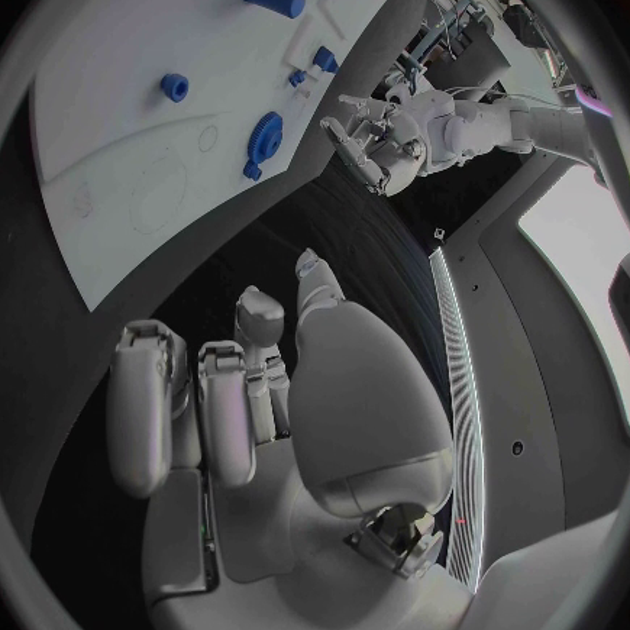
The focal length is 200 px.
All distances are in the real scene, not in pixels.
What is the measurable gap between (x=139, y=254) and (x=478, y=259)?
2787 millimetres

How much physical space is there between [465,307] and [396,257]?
2.938 feet

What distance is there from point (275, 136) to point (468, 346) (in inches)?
77.76

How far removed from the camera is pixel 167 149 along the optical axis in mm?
102

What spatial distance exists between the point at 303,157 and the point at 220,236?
27.6 cm

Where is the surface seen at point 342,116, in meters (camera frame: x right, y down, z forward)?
(0.083, -0.459, 0.454)

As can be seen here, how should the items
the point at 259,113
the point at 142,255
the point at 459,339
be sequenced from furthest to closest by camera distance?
the point at 459,339
the point at 259,113
the point at 142,255

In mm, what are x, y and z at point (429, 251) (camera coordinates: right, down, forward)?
(1898, -854, 2870)

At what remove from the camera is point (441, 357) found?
63.81 inches

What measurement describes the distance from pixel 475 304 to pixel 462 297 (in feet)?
0.757

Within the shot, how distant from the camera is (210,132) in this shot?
13.2 cm

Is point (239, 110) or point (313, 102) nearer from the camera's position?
point (239, 110)

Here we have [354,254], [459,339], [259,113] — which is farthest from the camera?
[459,339]

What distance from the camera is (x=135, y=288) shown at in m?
0.159

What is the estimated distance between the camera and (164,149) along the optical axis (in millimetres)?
100

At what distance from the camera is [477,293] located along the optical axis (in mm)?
1666

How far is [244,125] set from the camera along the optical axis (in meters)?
0.167

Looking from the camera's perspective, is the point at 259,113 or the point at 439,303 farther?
the point at 439,303

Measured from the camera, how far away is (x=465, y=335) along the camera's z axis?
1.562 m

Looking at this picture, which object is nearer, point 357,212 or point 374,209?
point 357,212

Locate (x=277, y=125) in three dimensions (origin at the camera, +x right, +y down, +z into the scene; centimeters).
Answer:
(-4.5, -19.2, 20.0)

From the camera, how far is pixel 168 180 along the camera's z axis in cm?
12.3

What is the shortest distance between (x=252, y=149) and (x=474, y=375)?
1839mm
